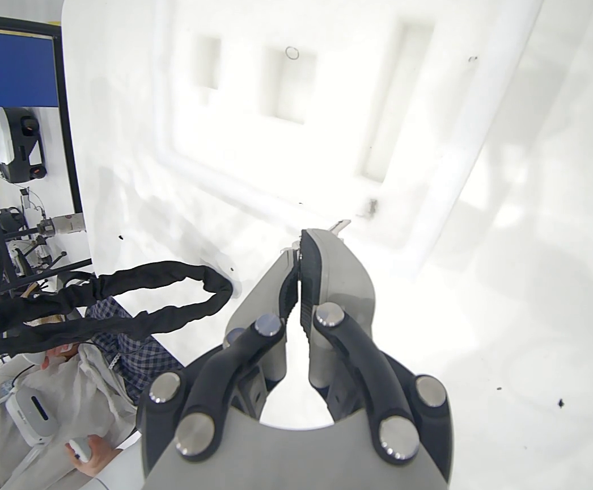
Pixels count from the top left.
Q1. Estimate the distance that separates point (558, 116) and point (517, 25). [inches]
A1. 2.4 inches

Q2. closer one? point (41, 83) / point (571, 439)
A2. point (571, 439)

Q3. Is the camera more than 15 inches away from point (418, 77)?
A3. nope

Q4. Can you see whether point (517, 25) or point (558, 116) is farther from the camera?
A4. point (558, 116)

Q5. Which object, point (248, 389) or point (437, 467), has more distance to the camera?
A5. point (248, 389)

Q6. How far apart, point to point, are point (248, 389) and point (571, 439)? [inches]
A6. 10.9 inches

